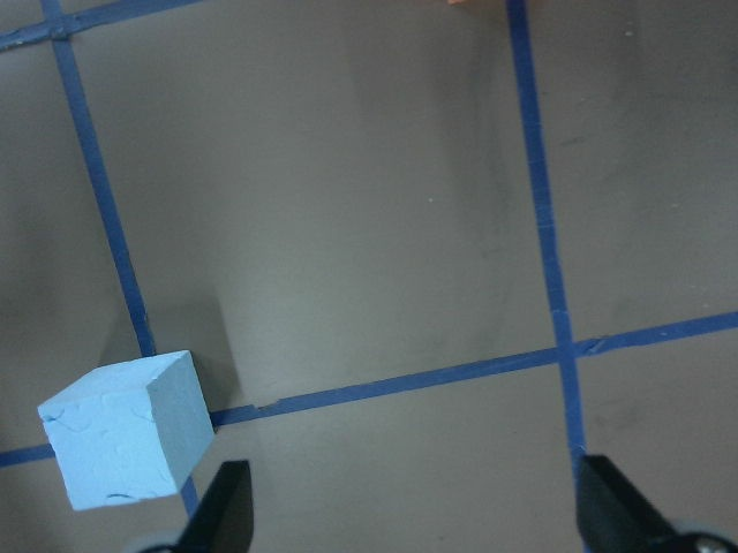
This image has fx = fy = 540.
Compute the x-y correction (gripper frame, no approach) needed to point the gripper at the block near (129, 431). 13.4 centimetres to the left / 3.2 centimetres down
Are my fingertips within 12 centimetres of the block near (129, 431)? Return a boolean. False
